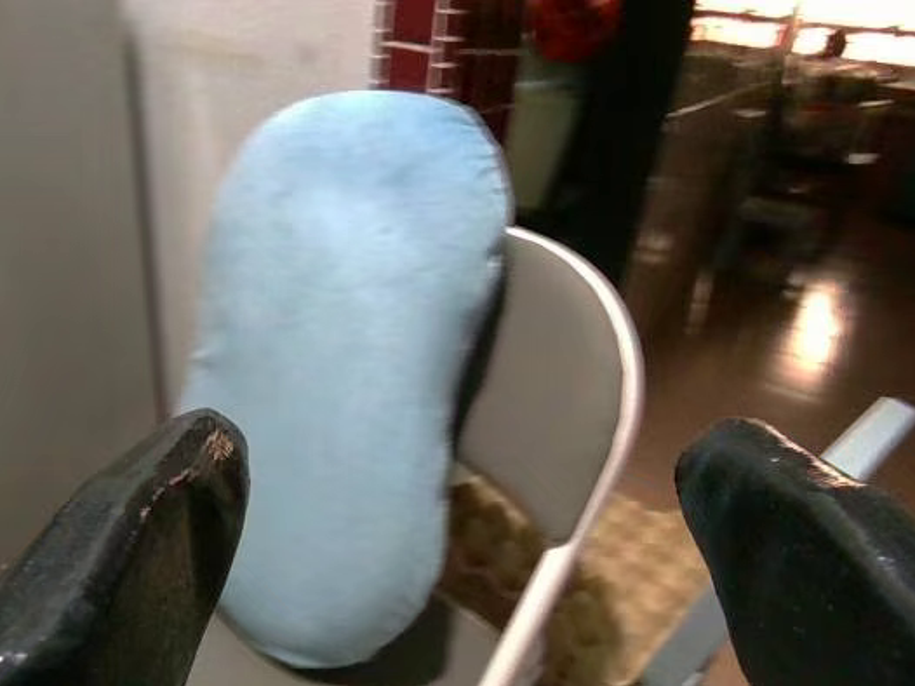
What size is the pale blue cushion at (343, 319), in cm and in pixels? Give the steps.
Real size ≈ 46.6 cm
Endpoints: (285, 660), (382, 92)
Apparent size = sqrt((382 - 285)^2 + (660 - 92)^2) = 576 px
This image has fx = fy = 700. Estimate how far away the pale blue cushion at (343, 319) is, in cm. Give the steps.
Depth = focal length * real size / apparent size = 700 * 46.6 / 576 = 56.6 cm
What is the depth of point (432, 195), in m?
0.51
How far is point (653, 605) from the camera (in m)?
0.75
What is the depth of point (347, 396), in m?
0.54
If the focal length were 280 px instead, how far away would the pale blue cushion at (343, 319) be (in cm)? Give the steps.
Depth = focal length * real size / apparent size = 280 * 46.6 / 576 = 22.7 cm
